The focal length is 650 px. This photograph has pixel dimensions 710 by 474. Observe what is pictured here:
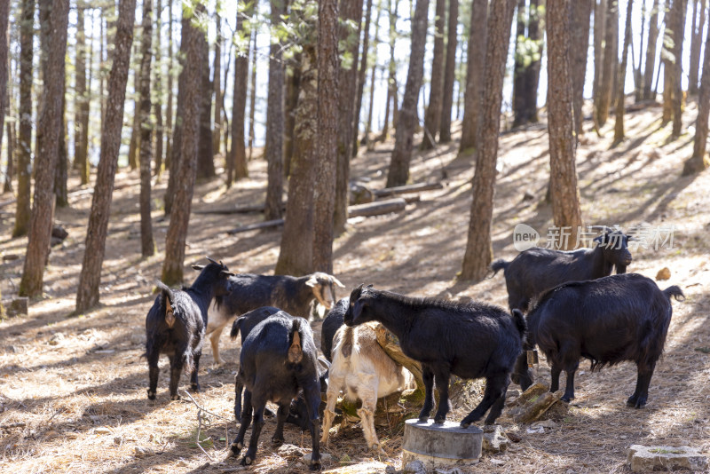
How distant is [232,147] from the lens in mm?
25766

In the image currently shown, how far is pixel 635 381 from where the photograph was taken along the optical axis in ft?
26.1

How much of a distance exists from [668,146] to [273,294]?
58.3 feet

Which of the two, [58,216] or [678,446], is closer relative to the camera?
[678,446]

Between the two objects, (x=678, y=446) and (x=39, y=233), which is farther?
(x=39, y=233)

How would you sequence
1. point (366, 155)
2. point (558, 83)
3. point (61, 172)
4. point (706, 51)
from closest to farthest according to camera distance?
point (558, 83) < point (706, 51) < point (61, 172) < point (366, 155)

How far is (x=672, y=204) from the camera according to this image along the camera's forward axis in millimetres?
16672

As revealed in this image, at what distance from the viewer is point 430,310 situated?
6.22 meters

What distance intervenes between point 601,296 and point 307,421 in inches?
136

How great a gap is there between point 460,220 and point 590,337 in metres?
11.8

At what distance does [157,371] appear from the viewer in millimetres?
7965

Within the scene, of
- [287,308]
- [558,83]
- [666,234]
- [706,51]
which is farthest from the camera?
[706,51]

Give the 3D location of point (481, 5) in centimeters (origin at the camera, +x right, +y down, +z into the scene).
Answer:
(471, -862, 2423)

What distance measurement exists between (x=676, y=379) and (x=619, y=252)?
5.71 feet

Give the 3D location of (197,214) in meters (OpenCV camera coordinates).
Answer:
(-5.60, -0.80, 23.12)

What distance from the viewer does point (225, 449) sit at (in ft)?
21.4

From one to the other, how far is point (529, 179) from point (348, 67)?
30.0 ft

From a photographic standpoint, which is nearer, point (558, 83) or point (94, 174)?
point (558, 83)

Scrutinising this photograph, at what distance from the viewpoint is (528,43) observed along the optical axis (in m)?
21.4

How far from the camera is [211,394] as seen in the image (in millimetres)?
8453

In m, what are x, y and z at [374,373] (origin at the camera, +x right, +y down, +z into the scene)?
(0.19, 1.36, 6.49)

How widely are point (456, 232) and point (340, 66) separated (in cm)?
551

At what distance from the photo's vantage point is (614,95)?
3488 cm
